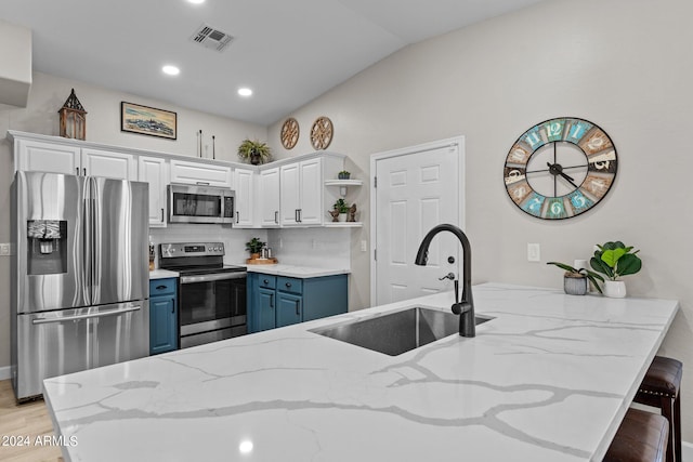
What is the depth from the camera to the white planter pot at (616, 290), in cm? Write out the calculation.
Edge pixels: (603, 289), (626, 289)
Physical size across the view: about 12.7 cm
Size in pixels = 626 - 603 = 23 px
Focal length: about 390 px
Depth = focal length * physical size / size in pixels = 390 * 12.7 / 23 = 215.3 cm
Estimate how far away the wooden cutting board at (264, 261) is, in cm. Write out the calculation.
Edge pixels: (246, 262), (277, 260)
Physical size across the view: about 38.1 cm
Size in pixels = sqrt((277 - 246)^2 + (262 - 260)^2) = 31 px
Depth = focal length * physical size / size in pixels = 390 * 38.1 / 31 = 479.3 cm
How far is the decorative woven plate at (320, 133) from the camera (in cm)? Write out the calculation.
Edge pixels: (322, 116), (322, 150)
Physical size across the view: about 37.6 cm
Size in pixels = 150 - 116 = 34 px
Depth = focal length * physical size / size in pixels = 390 * 37.6 / 34 = 431.3 cm
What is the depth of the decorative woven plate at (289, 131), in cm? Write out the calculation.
Edge pixels: (289, 117), (289, 150)
Physical size across the view: about 39.6 cm
Size in pixels = 150 - 117 = 33 px
Depth = focal length * physical size / size in pixels = 390 * 39.6 / 33 = 468.0 cm
